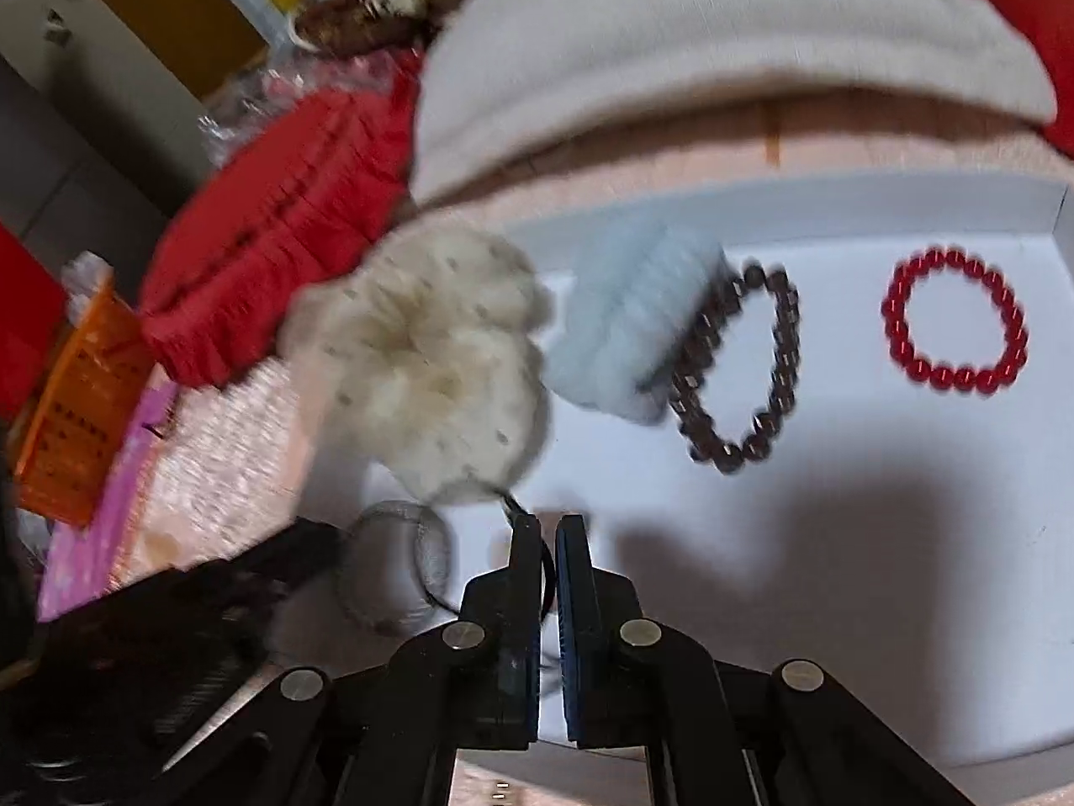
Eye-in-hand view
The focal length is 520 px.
Which half of a non-mirrored copy of this photo contains the part of the orange basket at pixel (90,415), right or left? -> left
Pushing it toward the image centre, which direction does the orange basket at pixel (90,415) go: right or left? -> right
